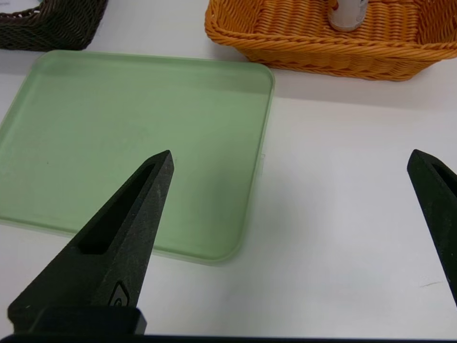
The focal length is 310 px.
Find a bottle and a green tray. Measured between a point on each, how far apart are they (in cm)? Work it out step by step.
Bottle: pixel (350, 17), depth ≈ 40.6 cm
Green tray: pixel (109, 108), depth ≈ 44.1 cm
Difference in the image plane ≈ 35.4 cm
Depth difference = 44.1 - 40.6 = 3.5 cm
Total distance = sqrt(difference in the image plane^2 + depth difference^2) = sqrt(35.4^2 + 3.5^2) = 35.6 cm
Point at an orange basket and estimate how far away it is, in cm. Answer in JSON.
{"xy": [415, 32], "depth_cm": 41.9}
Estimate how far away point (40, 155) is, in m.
0.425
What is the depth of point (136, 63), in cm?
46.6
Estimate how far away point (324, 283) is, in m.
0.324
